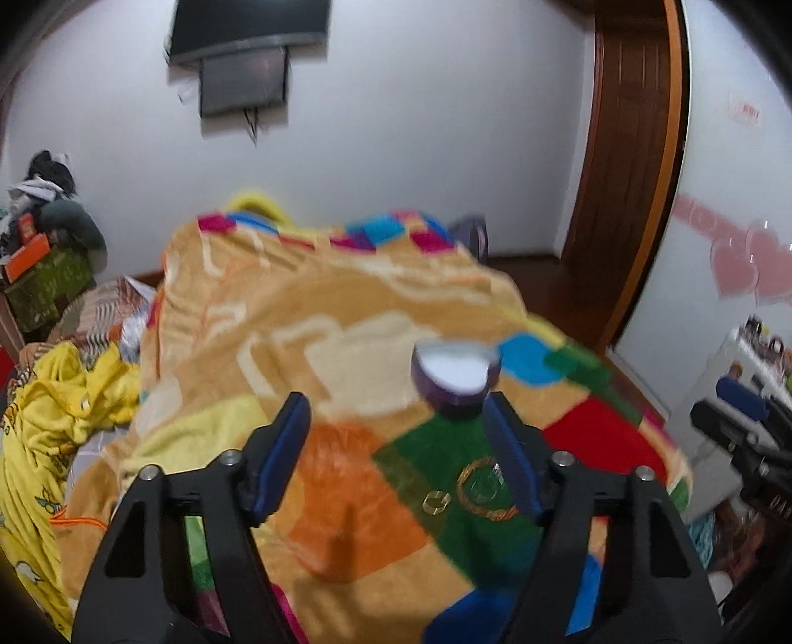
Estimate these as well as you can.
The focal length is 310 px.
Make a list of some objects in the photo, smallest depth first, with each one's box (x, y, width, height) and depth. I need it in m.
- colorful patchwork blanket: [53, 211, 638, 433]; 0.177 m
- gold bangle: [456, 456, 61, 66]; 0.194 m
- gold ring: [422, 491, 29, 25]; 0.207 m

